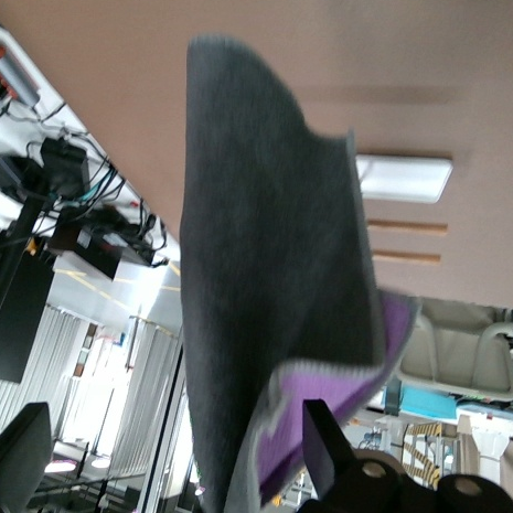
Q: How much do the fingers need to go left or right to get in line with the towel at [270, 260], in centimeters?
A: 3.9 cm right to line up with the towel at [270, 260].
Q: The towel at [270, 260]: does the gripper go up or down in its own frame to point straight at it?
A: In the gripper's frame, the vertical direction toward the towel at [270, 260] is up.
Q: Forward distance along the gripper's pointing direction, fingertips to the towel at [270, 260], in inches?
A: About 1.1 in along the axis.
